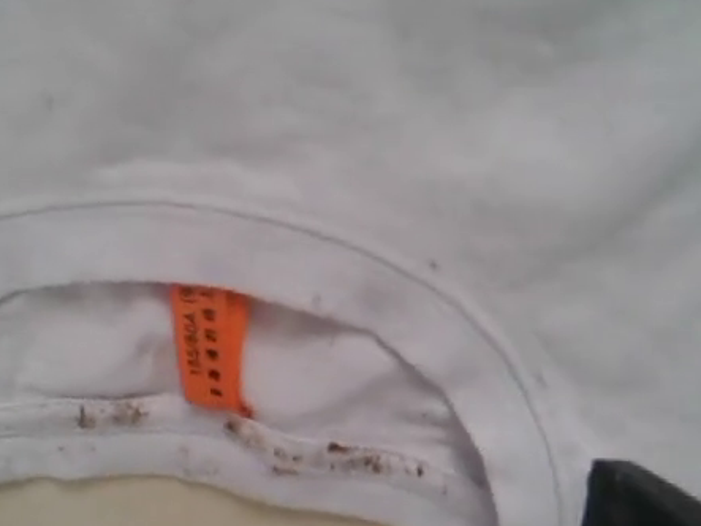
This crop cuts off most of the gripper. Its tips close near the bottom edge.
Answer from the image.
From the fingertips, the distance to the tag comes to 7 cm.
